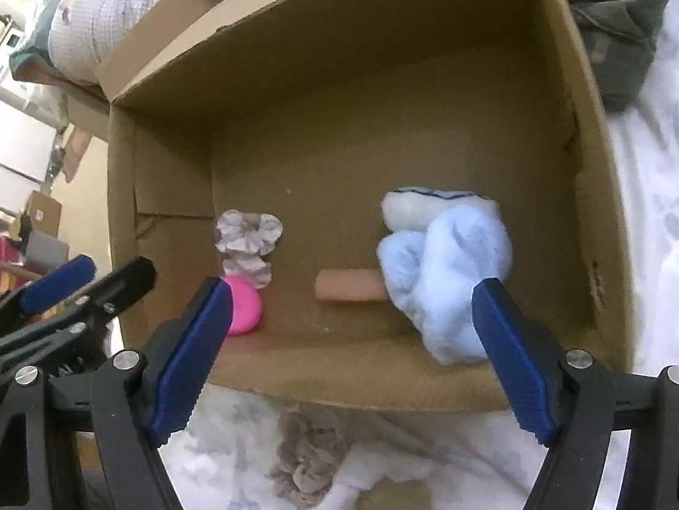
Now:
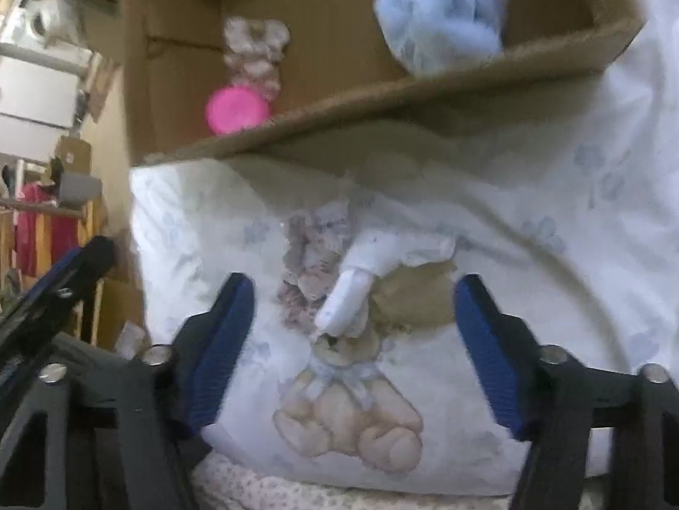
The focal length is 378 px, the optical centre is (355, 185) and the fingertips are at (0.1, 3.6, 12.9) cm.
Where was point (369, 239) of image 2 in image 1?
[359, 459]
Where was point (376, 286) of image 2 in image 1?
[363, 496]
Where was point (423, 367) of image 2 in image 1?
out of view
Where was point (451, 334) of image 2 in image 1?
out of view
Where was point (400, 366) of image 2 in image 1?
out of view
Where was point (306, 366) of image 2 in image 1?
out of view
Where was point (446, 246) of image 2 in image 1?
[427, 468]
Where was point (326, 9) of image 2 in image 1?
[324, 213]
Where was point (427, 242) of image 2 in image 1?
[411, 464]
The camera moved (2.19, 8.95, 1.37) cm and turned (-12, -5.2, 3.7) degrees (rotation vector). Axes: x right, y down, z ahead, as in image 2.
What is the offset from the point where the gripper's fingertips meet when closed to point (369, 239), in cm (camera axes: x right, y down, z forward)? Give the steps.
Same point in image 1: (359, 459)
Lens distortion: too large to triangulate
Estimated depth ~ 18.8 cm
Right of the camera = (x - centre x) * depth / focal length = (369 - 355) * 18.8 / 378 = 0.7 cm
Down from the camera = (y - centre y) * depth / focal length = (239 - 185) * 18.8 / 378 = 2.7 cm
Offset = (right, down, depth) - fingertips = (0.7, 2.7, 18.8) - (0.1, 3.6, 12.9) = (0.6, -0.9, 5.9) cm
Between the fingers? no
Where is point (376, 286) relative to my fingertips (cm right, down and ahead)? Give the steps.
Same point in image 1: (363, 496)
Lens distortion: too large to triangulate
Estimated depth ~ 18.0 cm
Right of the camera ~ 1.1 cm
Down from the camera ~ 5.0 cm
Offset = (right, down, depth) - fingertips = (1.1, 5.0, 18.0) - (0.1, 3.6, 12.9) = (1.0, 1.4, 5.1) cm
Between the fingers? no
